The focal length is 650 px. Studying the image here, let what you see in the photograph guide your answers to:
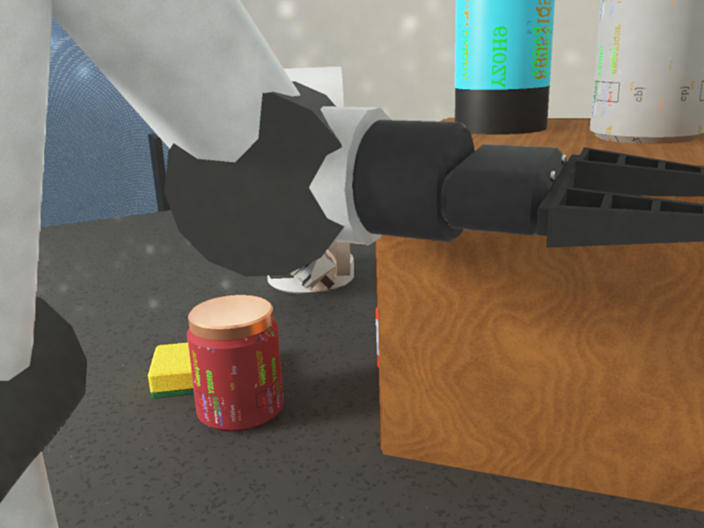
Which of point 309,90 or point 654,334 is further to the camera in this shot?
point 654,334

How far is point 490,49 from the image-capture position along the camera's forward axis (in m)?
0.574

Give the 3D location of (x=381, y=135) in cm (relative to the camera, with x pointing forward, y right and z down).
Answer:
(35.3, 1.6, -7.0)

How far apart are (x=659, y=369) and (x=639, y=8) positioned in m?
0.267

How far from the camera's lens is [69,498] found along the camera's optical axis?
53.6cm

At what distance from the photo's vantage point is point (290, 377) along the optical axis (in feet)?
2.362

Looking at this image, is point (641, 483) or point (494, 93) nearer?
point (641, 483)

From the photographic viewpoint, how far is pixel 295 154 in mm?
352

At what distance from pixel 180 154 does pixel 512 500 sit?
1.205 feet

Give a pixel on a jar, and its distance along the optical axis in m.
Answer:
(235, 363), 0.592 m

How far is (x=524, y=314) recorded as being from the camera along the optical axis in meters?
0.495

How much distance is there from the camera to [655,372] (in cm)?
47.5

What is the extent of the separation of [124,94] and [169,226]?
1.056m

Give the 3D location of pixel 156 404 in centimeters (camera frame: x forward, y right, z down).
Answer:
(67.5, -20.2, 14.5)

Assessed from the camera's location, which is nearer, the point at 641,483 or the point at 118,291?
the point at 641,483

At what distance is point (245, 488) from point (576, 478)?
10.59 inches

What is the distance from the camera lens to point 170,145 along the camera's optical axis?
357 millimetres

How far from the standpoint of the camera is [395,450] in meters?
0.573
